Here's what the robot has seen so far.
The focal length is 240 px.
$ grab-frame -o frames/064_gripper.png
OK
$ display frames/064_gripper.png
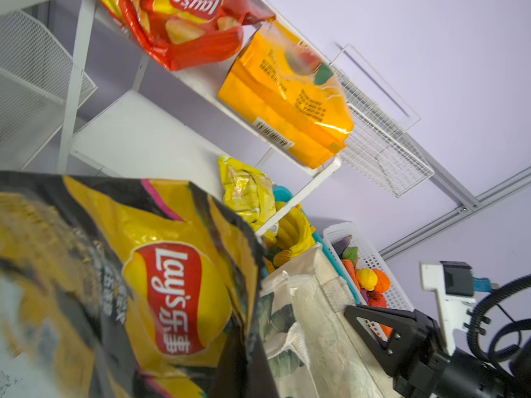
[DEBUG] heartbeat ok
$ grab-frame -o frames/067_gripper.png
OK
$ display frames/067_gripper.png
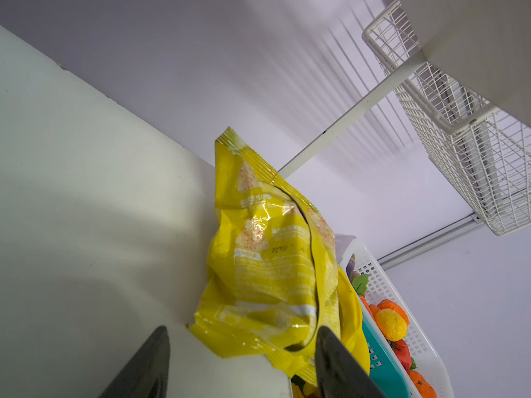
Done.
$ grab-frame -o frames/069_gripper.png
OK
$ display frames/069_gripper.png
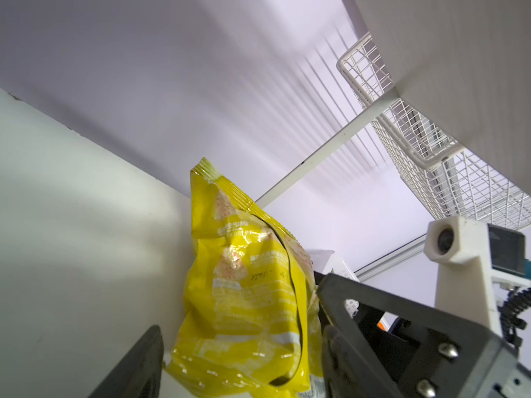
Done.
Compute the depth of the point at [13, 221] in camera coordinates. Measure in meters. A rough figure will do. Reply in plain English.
The z-distance from the camera to the point at [13, 221] is 0.09 m.

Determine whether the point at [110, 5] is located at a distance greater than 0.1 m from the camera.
yes

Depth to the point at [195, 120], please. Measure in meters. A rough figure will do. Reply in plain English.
Along the camera's viewing axis, the point at [195, 120] is 0.28 m out.

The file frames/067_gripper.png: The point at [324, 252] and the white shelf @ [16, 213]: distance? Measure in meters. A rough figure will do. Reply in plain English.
The estimated distance from the white shelf @ [16, 213] to the point at [324, 252] is 0.15 m.

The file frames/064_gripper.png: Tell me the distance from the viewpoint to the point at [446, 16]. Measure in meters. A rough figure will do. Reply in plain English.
The point at [446, 16] is at a depth of 0.48 m.

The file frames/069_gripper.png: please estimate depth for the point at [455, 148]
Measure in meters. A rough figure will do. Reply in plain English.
The range from the camera to the point at [455, 148] is 0.16 m.

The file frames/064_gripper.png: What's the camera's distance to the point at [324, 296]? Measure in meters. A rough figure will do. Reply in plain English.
The z-distance from the camera to the point at [324, 296] is 0.35 m.

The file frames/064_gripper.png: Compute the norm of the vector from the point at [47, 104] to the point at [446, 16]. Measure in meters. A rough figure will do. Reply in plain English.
The estimated distance from the point at [446, 16] to the point at [47, 104] is 0.69 m.

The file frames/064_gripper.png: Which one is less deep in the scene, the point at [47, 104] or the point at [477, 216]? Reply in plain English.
Between the point at [47, 104] and the point at [477, 216], the lens is nearest to the point at [47, 104].

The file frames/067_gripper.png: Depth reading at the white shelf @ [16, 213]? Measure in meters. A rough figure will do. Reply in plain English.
The camera is separated from the white shelf @ [16, 213] by 0.09 m.

